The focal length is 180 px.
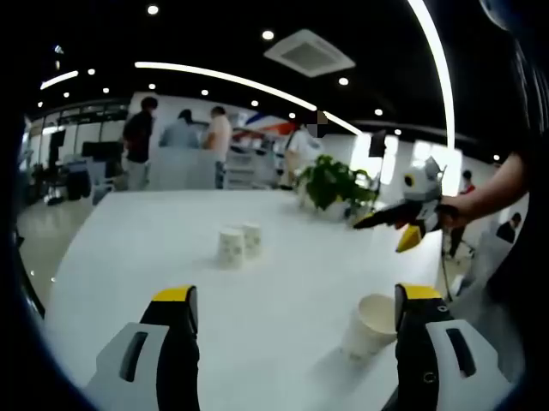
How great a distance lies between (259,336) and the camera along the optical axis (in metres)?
0.230

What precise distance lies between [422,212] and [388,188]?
557.4 cm

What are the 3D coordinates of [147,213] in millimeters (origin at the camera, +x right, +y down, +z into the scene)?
(-562, 15, 551)

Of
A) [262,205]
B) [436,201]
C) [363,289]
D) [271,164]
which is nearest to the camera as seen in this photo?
[436,201]

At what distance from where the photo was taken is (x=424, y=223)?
0.216 meters

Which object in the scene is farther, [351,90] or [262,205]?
[351,90]

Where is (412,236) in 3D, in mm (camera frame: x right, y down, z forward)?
(167, 38, 212)

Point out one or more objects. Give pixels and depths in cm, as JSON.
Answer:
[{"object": "potted plant", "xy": [330, 184], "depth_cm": 79.8}, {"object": "white table", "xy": [171, 231], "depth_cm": 48.0}]

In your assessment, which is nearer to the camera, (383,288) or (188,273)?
(188,273)

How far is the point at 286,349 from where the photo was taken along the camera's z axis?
0.212 meters

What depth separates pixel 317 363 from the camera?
0.627 feet

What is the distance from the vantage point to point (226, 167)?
8.026 feet

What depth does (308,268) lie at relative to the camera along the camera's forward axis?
1.484 ft

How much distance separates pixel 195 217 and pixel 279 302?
0.484m

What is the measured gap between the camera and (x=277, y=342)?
223mm

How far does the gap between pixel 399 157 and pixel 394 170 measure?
1.475ft

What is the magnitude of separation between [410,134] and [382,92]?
7.629 ft

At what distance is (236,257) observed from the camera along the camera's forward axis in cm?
38.6
